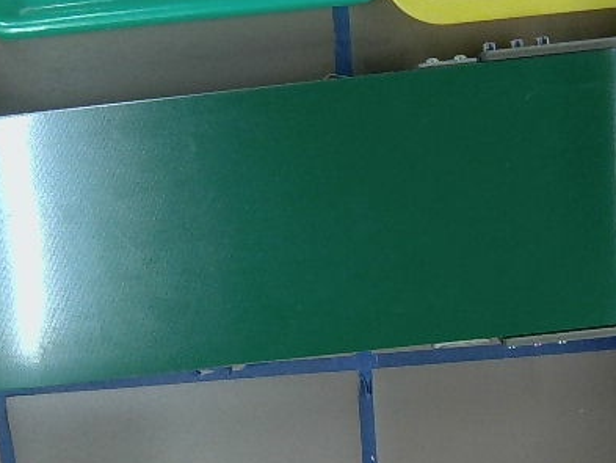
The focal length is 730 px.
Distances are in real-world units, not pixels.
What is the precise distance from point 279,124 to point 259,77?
77 millimetres

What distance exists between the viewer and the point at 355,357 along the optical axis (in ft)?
1.56

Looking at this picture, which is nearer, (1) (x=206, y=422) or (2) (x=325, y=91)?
(2) (x=325, y=91)

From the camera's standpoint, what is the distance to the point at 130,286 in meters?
0.40

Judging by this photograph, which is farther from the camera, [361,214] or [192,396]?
[192,396]

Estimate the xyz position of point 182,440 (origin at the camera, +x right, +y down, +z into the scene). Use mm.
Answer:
(-84, 140, 490)

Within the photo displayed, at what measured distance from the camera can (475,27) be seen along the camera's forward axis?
0.44 metres

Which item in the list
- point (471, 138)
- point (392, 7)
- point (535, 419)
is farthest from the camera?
point (535, 419)

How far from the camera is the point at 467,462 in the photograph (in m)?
0.48

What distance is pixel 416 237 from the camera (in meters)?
0.39

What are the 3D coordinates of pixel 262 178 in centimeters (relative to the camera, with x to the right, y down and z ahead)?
(-2.4, -2.8, 39.2)

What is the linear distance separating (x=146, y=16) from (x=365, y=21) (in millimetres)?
128

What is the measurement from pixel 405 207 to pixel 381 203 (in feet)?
0.04

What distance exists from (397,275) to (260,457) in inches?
7.05

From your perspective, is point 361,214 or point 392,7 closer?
point 361,214

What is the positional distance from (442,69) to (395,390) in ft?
0.70

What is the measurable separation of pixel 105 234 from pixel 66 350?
70 millimetres

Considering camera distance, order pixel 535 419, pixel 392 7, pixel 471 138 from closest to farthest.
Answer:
pixel 471 138, pixel 392 7, pixel 535 419

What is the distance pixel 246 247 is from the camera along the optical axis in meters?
0.40

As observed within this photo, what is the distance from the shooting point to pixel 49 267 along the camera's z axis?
404 millimetres

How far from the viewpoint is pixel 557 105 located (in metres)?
0.38

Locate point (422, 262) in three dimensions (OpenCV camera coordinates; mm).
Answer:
(62, 17, 394)

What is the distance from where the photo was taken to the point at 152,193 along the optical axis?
1.300 ft
